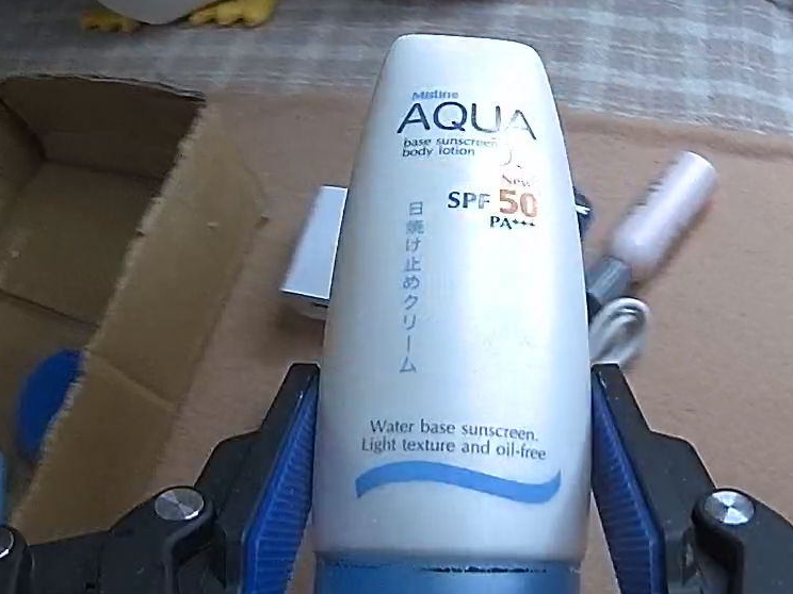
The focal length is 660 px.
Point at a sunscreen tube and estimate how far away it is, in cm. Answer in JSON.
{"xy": [451, 463], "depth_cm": 9.0}
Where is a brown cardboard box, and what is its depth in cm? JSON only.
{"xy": [90, 213], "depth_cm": 28.6}
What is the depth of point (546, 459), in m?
0.09
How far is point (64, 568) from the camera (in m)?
0.06
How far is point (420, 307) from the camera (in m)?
0.10
